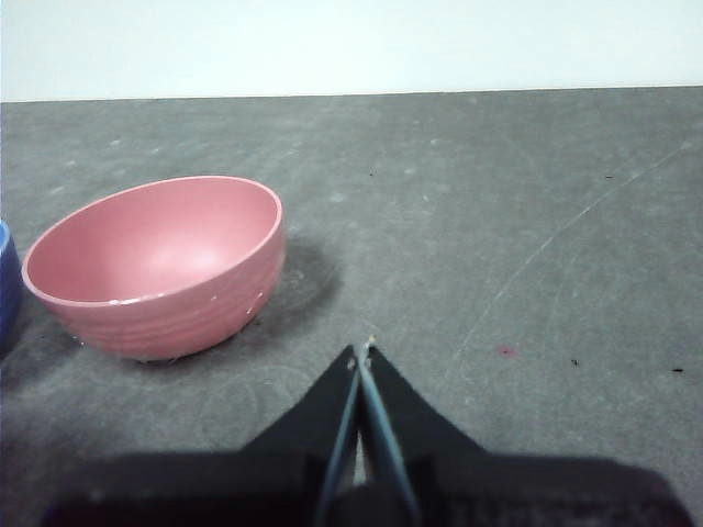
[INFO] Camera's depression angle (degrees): 34
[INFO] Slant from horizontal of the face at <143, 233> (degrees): 69
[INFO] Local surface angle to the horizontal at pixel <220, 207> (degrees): 69
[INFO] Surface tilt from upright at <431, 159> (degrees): 90
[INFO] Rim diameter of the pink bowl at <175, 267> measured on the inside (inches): 6
